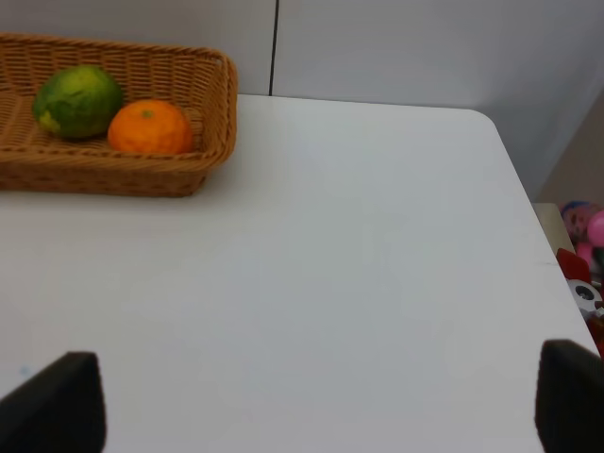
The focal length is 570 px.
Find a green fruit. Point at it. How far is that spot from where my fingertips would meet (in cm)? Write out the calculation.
Where the fingertips would meet: at (322, 375), depth ≈ 12.0 cm
Green fruit: at (76, 104), depth ≈ 52.9 cm
Ahead = object depth − fingertip depth = 52.9 − 12.0 = 40.9 cm
Right of the fingertips ≈ -21.1 cm
Down from the fingertips ≈ -14.7 cm
Total distance = √(ahead² + right² + down²) = √(40.9² + (-21.1)² + (-14.7)²) = 48.3 cm
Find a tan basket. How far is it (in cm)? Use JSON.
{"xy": [192, 77], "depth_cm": 63.5}
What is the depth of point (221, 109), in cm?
56.8
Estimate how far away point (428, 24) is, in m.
0.64
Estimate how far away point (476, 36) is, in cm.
66.0
